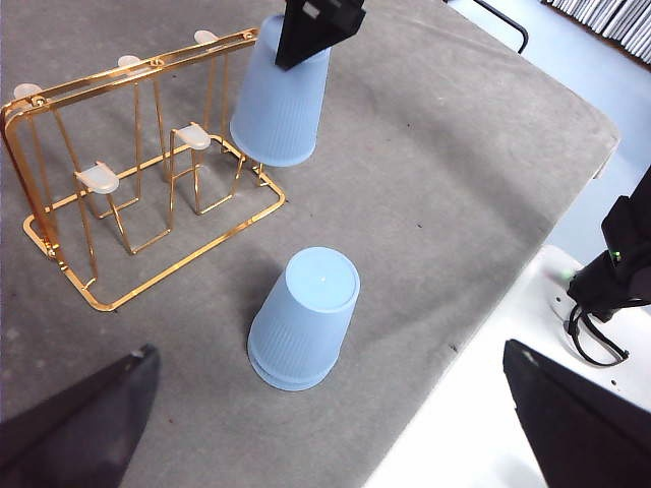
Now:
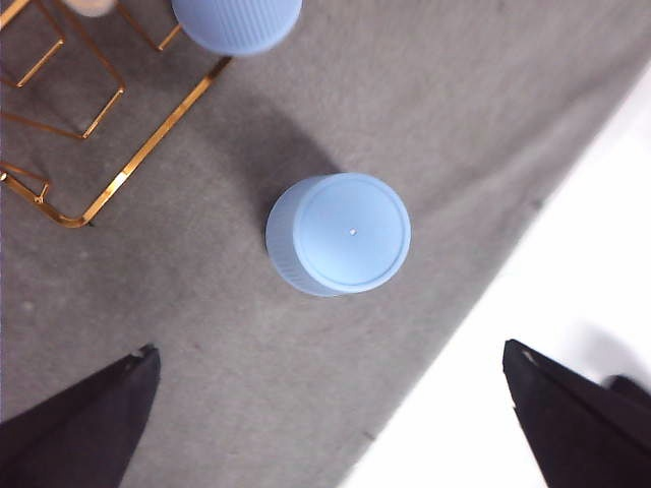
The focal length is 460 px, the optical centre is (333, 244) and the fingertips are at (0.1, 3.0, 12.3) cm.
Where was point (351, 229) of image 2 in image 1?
[320, 278]
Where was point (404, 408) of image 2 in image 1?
out of view
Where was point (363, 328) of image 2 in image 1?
[317, 426]
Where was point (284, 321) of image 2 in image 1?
[250, 410]
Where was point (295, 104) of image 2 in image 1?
[283, 257]
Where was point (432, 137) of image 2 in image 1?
[376, 292]
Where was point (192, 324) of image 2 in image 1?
[172, 401]
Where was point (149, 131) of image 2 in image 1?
[178, 258]
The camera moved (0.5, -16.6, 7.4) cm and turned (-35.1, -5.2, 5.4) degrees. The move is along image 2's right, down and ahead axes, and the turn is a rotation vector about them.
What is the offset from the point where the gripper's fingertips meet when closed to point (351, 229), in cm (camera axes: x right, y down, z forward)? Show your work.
In image 1: (320, 278)
Lens distortion: small
Without the rotation = (320, 278) rotated by (35.1, 5.2, -5.4) degrees = (353, -32)
Parallax in y = -32 - 229 = -261 px
Pixels from centre = -32 - 244 = -276 px
Depth = (focal length * move down - pixels from centre * move ahead) / parallax = (460 * (-16.6) - (-276) * 7.4) / (-261) = (-7636 - (-2042.4)) / (-261) = -5593.6 / (-261) = 21.4 cm
Right of the camera = (x - centre x) * depth / focal length = (351 - 333) * 21.4 / 460 = 0.8 cm
Down from the camera = (y - centre y) * depth / focal length = (229 - 244) * 21.4 / 460 = -0.7 cm
From the fingertips = (right, down, depth) - fingertips = (0.8, -0.7, 21.4) - (0.1, 3.0, 12.3) = (0.7, -3.7, 9.1) cm
Between the fingers? no
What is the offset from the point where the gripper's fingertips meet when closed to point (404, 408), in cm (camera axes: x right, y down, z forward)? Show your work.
In image 1: out of view, so can't triangulate
Depth ~ 35.0 cm
Right of the camera = (x - centre x) * depth / focal length = (404 - 333) * 35.0 / 460 = 5.4 cm
Down from the camera = (y - centre y) * depth / focal length = (408 - 244) * 35.0 / 460 = 12.5 cm
From the fingertips = (right, down, depth) - fingertips = (5.4, 12.5, 35.0) - (0.1, 3.0, 12.3) = (5.3, 9.5, 22.7) cm
Between the fingers? no
